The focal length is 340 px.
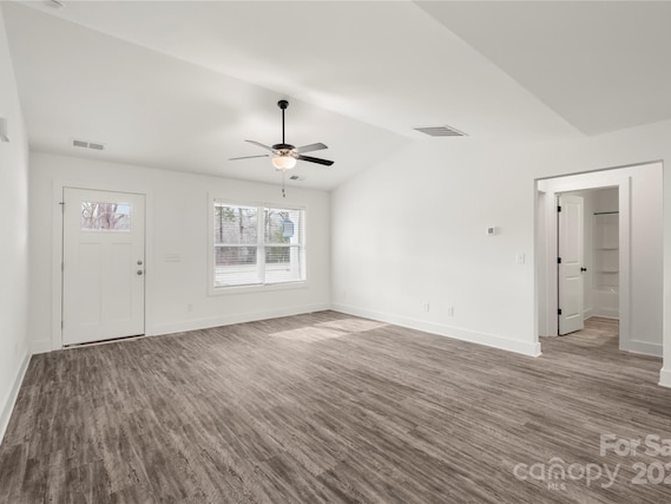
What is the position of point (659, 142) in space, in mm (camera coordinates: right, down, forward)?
(3138, -1061, 3221)

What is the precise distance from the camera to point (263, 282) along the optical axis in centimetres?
648

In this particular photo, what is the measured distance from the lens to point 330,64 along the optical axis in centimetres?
282

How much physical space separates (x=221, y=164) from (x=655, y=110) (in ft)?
17.2

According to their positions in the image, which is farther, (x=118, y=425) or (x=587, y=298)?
(x=587, y=298)

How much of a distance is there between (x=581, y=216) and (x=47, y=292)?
7941 mm

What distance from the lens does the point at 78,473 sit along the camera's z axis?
2.04 meters

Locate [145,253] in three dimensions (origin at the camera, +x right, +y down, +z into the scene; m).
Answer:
(-2.82, 0.02, 5.17)

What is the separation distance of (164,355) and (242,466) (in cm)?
269

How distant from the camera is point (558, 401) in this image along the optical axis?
9.49 ft

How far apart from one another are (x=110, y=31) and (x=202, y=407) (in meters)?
3.05

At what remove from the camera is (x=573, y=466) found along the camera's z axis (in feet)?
6.65

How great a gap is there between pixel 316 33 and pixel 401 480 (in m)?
2.89

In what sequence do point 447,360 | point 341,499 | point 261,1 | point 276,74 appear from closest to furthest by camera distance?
1. point 341,499
2. point 261,1
3. point 276,74
4. point 447,360

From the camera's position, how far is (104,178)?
4874 mm

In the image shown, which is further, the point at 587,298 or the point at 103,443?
the point at 587,298

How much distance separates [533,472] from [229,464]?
5.95ft

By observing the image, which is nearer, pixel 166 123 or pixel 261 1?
pixel 261 1

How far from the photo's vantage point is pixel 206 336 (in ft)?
17.0

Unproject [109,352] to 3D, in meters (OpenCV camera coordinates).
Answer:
(-2.88, 1.28, 4.43)

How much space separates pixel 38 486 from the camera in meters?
1.93

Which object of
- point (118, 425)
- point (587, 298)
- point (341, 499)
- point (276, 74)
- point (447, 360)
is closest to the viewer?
point (341, 499)

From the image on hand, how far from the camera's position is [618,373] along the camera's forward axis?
11.7 feet
